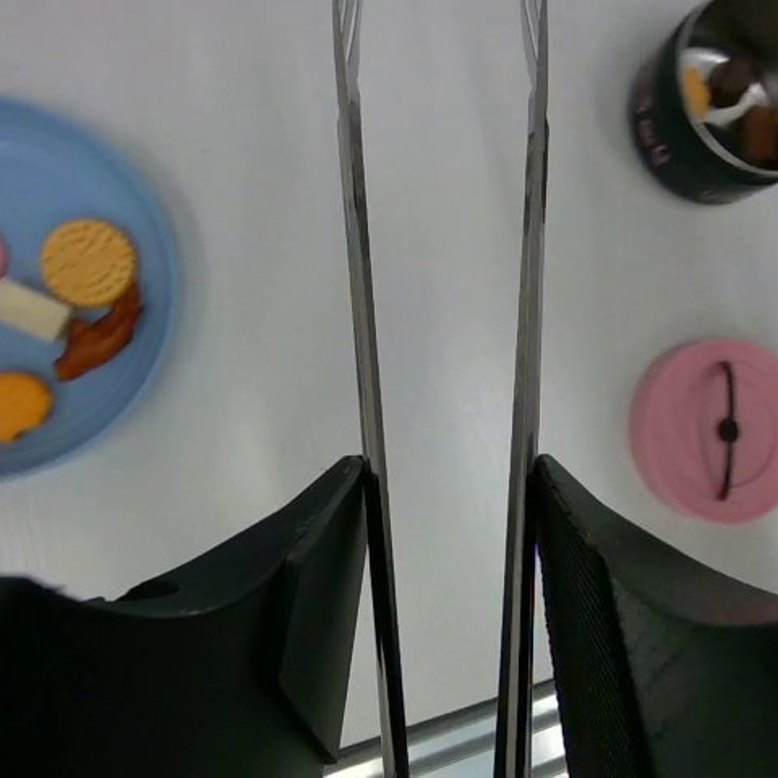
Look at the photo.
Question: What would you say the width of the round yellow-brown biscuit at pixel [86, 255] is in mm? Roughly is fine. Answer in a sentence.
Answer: The round yellow-brown biscuit at pixel [86, 255] measures 48 mm across.

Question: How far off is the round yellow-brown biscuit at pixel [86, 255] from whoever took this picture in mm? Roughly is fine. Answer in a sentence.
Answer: The distance from the camera to the round yellow-brown biscuit at pixel [86, 255] comes out to 337 mm.

